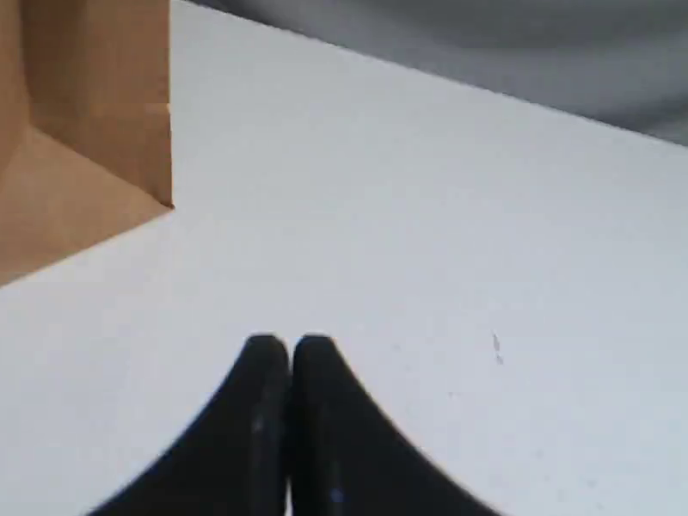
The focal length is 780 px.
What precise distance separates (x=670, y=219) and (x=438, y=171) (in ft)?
0.518

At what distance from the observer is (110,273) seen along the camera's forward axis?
38.3 cm

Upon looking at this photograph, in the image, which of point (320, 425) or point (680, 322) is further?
point (680, 322)

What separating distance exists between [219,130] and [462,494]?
0.454m

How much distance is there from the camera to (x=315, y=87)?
1.908 feet

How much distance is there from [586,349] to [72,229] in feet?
0.884

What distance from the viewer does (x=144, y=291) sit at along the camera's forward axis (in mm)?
379

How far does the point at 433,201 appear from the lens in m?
0.497

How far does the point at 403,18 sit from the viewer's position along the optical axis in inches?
24.23

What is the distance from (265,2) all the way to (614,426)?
0.424 meters

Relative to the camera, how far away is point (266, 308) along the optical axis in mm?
391

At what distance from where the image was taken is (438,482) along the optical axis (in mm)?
79

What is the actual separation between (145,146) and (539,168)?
0.951ft

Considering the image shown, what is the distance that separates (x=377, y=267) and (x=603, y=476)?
5.89 inches

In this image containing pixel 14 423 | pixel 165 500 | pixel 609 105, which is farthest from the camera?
pixel 609 105

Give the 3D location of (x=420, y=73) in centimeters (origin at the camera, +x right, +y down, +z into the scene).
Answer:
(6.3, -15.1, 63.9)

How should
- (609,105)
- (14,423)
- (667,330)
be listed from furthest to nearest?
(609,105)
(667,330)
(14,423)

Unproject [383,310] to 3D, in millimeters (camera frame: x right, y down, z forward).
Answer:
(20, 27, 408)

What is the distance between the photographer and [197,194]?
0.449m

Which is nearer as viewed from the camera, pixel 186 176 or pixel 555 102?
pixel 186 176

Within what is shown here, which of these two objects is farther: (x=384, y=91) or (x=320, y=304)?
(x=384, y=91)

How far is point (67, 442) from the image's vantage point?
30.4cm

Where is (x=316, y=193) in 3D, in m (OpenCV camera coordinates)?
(-0.016, -0.040, 0.476)
